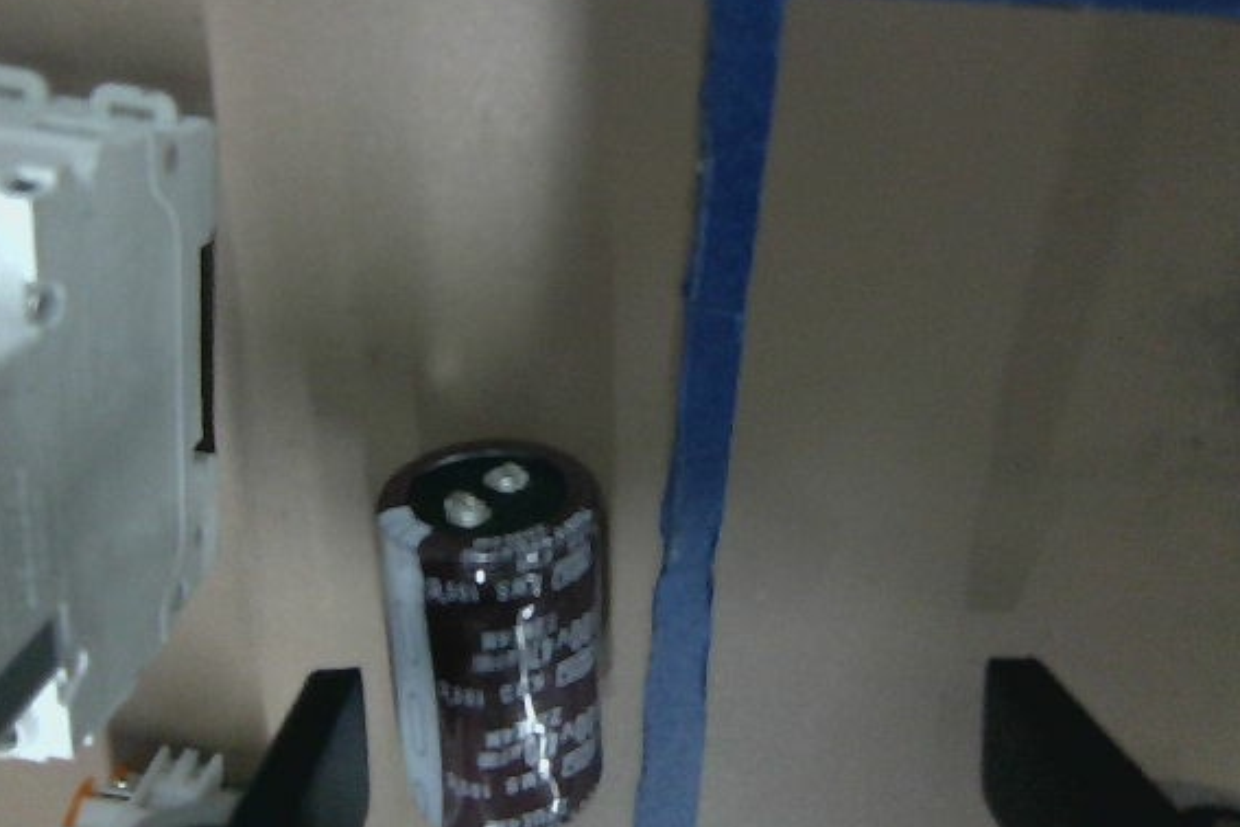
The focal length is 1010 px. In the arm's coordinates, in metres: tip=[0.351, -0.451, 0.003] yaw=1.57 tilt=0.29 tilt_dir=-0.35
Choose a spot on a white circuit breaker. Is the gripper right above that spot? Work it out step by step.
White circuit breaker: at (16, 453)
Going straight down, the gripper lands at: (667, 656)
Offset right in the picture ≈ -0.068 m
Offset up in the picture ≈ 0.062 m
Picture right, in the arm's axes = (cos(yaw), sin(yaw)) = (cos(1.57), sin(1.57)) = (0.001, 1.000)
Picture up, in the arm's axes = (-sin(yaw), cos(yaw)) = (-1.000, 0.001)
Move = offset right × picture right + offset up × picture up = -0.068 × (0.001, 1.000) + 0.062 × (-1.000, 0.001) = (-0.062, -0.068) m
Target = tip + move = (0.351, -0.451) + (-0.062, -0.068) = (0.289, -0.519) m
Length of the move = √((-0.062)² + (-0.068)²) = 0.092 m
Lined up (within 0.02 m)? 0.092 ≥ 0.02, so no
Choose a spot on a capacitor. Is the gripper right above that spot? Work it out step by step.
Capacitor: at (495, 661)
Going straight down, the gripper lands at: (667, 656)
Offset right in the picture ≈ -0.023 m
Offset up in the picture ≈ 0.022 m
Picture right, in the arm's axes = (cos(yaw), sin(yaw)) = (cos(1.57), sin(1.57)) = (0.001, 1.000)
Picture up, in the arm's axes = (-sin(yaw), cos(yaw)) = (-1.000, 0.001)
Move = offset right × picture right + offset up × picture up = -0.023 × (0.001, 1.000) + 0.022 × (-1.000, 0.001) = (-0.022, -0.023) m
Target = tip + move = (0.351, -0.451) + (-0.022, -0.023) = (0.329, -0.474) m
Length of the move = √((-0.022)² + (-0.023)²) = 0.032 m
Lined up (within 0.02 m)? 0.032 ≥ 0.02, so no
